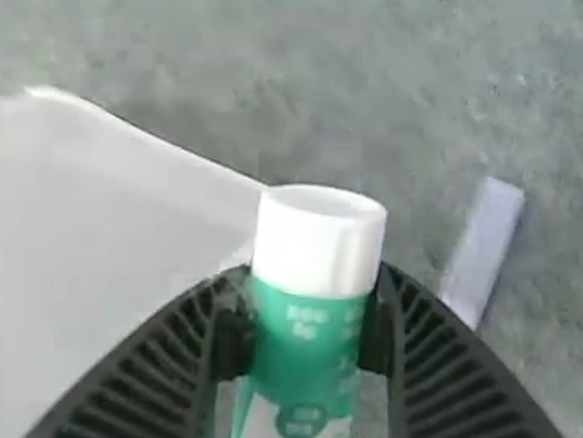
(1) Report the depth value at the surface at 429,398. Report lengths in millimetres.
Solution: Approximately 98 mm.
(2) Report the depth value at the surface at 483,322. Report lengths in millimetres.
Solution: Approximately 278 mm.
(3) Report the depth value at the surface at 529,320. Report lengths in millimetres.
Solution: Approximately 274 mm.
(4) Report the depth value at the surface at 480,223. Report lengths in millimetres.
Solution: Approximately 288 mm.
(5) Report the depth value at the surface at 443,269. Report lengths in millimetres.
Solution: Approximately 287 mm.
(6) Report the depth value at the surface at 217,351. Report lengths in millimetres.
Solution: Approximately 118 mm.
